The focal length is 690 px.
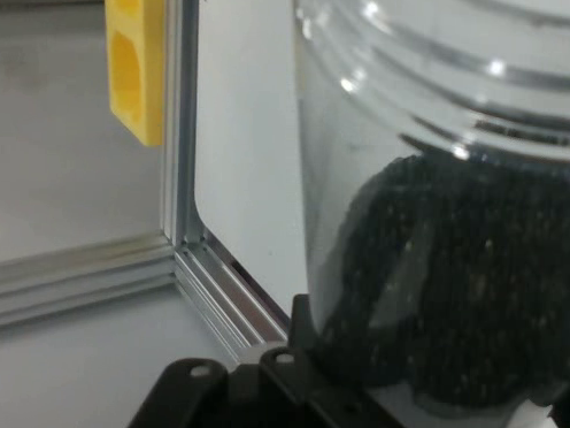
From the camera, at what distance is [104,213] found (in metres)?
1.134

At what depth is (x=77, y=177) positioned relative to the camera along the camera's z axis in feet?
4.038

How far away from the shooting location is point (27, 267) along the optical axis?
915mm

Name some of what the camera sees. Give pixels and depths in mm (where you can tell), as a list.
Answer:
- jar (461, 188)
- dark grains (472, 281)
- yellow block (132, 33): 904 mm

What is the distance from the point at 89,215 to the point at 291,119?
64.0cm

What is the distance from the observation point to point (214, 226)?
29.60 inches

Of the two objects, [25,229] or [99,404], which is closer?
[99,404]

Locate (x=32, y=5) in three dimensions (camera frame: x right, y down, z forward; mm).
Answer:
(-742, -616, 2077)

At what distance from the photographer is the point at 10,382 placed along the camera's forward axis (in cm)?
81.1

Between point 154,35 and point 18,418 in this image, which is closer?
point 18,418

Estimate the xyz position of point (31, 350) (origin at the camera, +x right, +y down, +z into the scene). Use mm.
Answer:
(-304, 164, 856)

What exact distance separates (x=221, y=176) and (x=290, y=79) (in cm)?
18.0

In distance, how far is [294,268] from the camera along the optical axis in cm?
62.5

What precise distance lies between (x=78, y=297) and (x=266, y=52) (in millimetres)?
480

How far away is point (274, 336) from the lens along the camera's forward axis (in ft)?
2.676

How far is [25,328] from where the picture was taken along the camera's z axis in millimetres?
888

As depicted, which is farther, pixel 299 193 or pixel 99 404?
pixel 99 404

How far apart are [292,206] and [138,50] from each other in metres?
0.403
